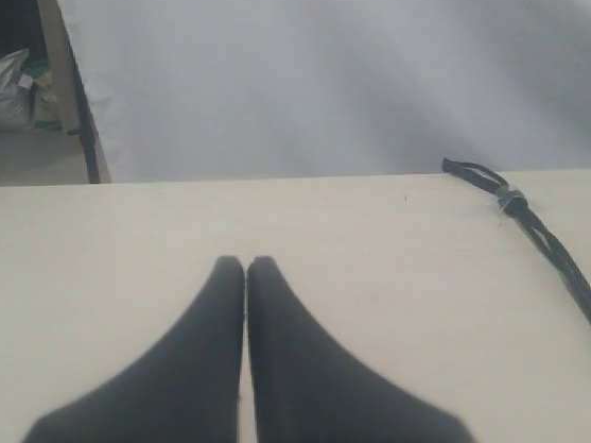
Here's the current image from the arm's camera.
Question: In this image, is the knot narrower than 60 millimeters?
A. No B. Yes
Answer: B

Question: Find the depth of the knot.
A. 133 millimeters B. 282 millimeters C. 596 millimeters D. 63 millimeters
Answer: C

